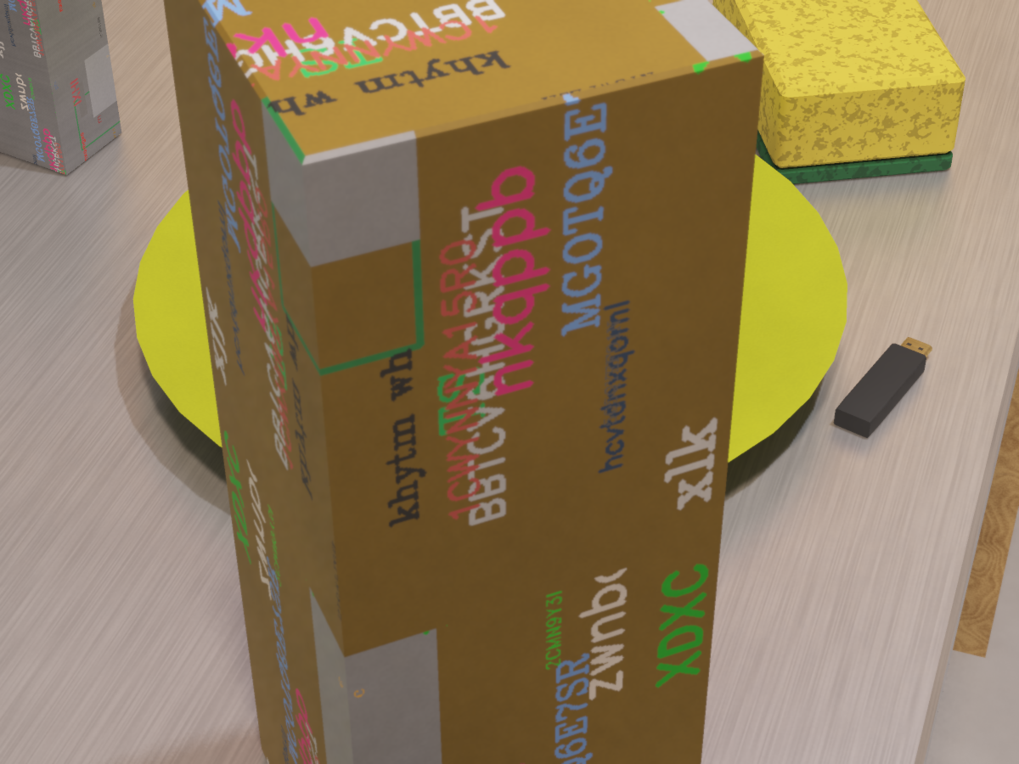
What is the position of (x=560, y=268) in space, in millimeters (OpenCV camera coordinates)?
(8, -17, 306)

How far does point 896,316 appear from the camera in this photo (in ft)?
1.93

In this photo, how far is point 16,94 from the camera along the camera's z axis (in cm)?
63.3

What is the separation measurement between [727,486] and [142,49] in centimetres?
29.5

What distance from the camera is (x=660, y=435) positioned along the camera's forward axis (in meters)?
0.34

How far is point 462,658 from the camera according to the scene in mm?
352

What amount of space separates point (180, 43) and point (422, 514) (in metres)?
0.09

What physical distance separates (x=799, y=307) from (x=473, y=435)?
0.26 metres

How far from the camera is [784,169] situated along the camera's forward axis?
63.5cm

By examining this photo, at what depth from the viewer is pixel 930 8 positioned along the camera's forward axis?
28.56 inches

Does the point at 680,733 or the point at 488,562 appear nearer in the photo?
the point at 488,562

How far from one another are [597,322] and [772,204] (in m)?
0.30

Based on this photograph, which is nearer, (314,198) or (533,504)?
(314,198)

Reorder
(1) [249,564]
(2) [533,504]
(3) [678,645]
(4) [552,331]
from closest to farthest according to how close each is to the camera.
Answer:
(4) [552,331]
(2) [533,504]
(3) [678,645]
(1) [249,564]

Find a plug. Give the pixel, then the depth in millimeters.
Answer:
(882, 387), 552 millimeters

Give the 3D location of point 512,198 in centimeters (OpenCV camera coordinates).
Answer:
(0.0, -2.7, 29.4)

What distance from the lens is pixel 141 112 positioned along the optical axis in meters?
0.67

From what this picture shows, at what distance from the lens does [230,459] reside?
0.40m
